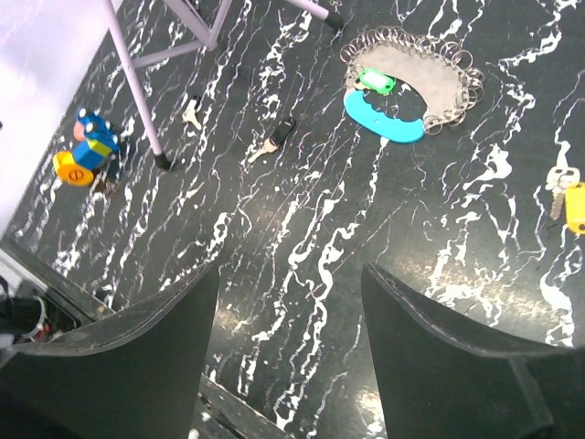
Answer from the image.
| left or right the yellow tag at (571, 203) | right |
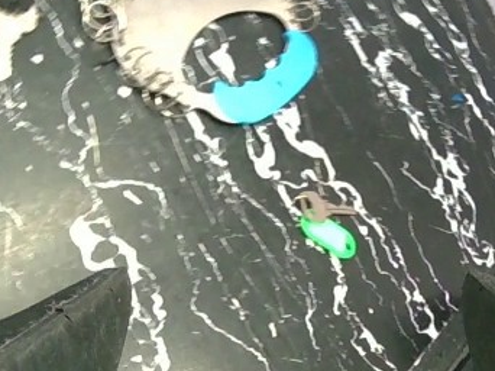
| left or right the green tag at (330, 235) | right |
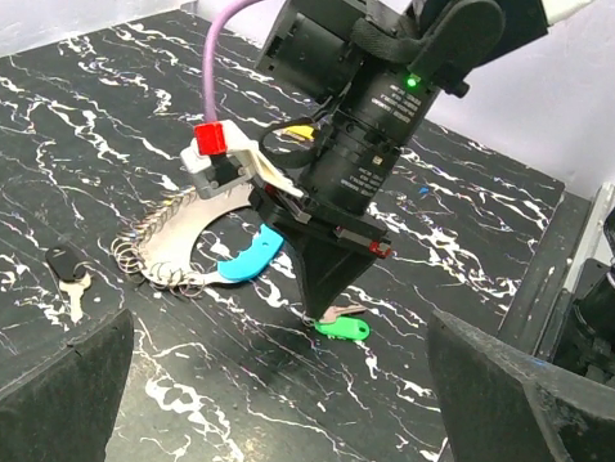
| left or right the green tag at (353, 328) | right |
